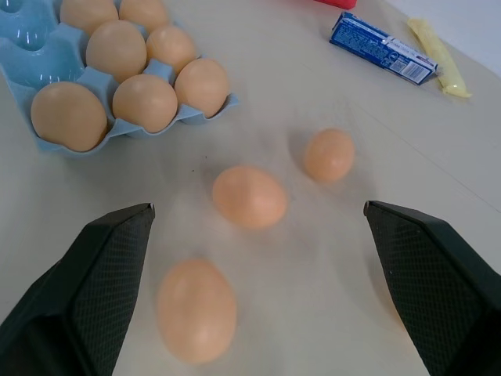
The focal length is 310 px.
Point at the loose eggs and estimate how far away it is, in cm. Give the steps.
Position in the image: (249, 197)
Endpoints: (219, 173), (278, 220)
Apparent span = sqrt((278 - 219)^2 + (220 - 173)^2) = 75 px
True span ≈ 4.5 cm
Depth = focal length * true span / apparent span = 310 * 4.5 / 75 = 18.6 cm
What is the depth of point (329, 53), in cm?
41.8
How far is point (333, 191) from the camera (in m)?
0.247
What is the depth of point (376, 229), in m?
0.097
